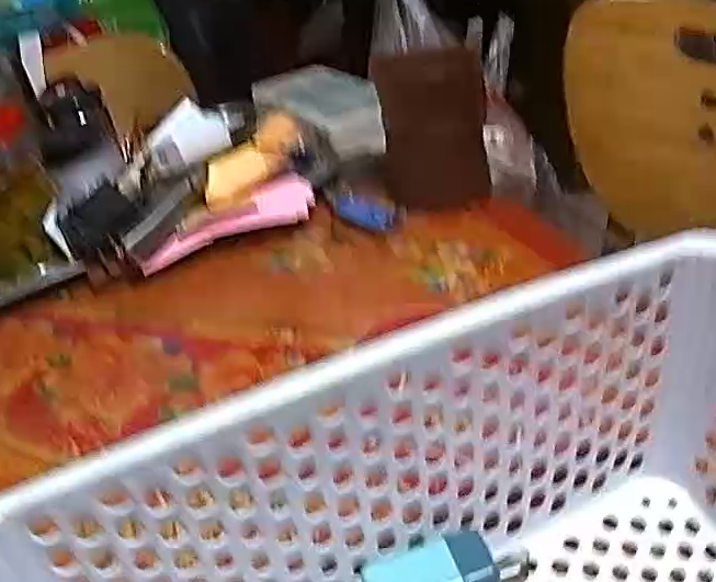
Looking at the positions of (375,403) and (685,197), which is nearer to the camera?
(375,403)

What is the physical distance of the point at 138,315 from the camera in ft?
1.56

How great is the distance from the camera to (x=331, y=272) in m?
0.49

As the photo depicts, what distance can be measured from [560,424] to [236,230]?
1.088ft

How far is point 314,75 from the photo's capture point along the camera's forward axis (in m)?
0.79

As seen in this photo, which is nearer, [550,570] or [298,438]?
[298,438]

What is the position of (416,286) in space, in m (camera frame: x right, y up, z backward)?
(0.041, 0.004, -0.469)

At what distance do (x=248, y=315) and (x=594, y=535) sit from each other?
0.901ft

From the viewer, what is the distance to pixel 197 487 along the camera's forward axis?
7.71 inches

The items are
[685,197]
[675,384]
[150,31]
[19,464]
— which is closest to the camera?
[675,384]

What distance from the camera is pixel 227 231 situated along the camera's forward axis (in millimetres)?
558

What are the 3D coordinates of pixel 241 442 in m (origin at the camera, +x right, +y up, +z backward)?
(-0.035, -0.045, -0.197)

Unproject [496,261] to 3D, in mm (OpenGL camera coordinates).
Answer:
(102, 24, -487)

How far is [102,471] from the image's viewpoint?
178 mm

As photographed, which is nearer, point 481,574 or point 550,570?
point 481,574

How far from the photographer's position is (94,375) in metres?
0.42

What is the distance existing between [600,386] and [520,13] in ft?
2.95

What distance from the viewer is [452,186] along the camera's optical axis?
0.54 meters

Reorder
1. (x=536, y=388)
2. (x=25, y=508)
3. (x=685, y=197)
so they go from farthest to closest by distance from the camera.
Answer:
(x=685, y=197) > (x=536, y=388) > (x=25, y=508)

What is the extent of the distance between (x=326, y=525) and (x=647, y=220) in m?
0.87

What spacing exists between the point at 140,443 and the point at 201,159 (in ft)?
1.33

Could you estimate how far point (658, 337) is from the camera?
0.26m

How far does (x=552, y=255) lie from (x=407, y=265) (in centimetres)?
11.0
